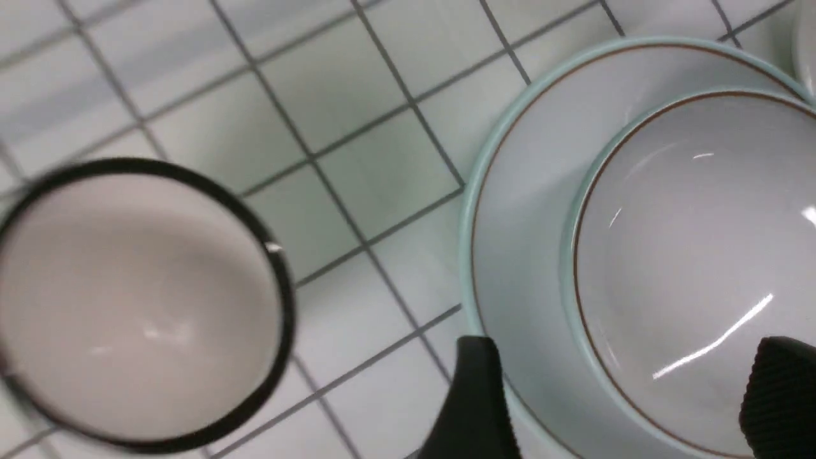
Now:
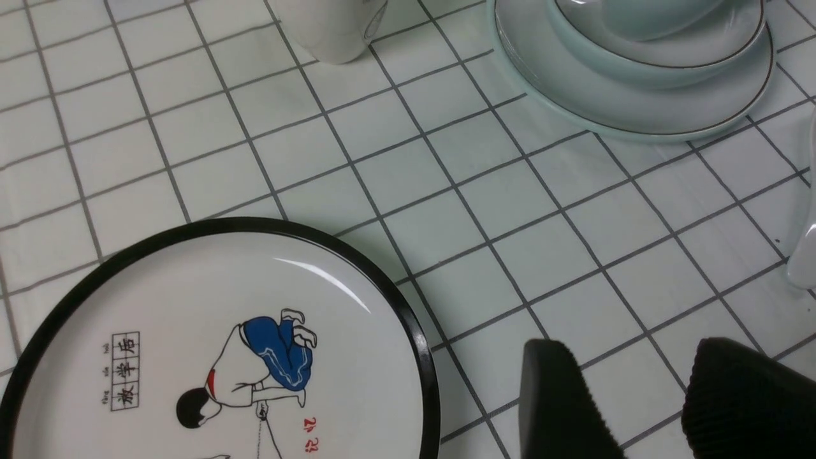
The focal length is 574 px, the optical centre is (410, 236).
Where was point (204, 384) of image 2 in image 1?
out of view
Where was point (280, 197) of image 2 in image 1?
out of view
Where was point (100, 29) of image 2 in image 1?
out of view
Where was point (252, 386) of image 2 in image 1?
out of view
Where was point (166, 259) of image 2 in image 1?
out of view
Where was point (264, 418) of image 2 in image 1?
out of view
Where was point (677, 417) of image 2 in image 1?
on the gripper
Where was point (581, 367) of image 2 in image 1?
on the gripper
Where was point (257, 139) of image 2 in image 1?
out of view
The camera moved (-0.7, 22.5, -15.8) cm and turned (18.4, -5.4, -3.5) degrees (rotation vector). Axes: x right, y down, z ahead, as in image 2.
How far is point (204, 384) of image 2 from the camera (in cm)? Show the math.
Same point in image 1: out of view, so can't triangulate
Depth by eye ≈ 27.6 cm
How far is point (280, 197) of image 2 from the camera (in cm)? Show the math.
Same point in image 1: out of view, so can't triangulate
Depth by eye ≈ 33.0 cm
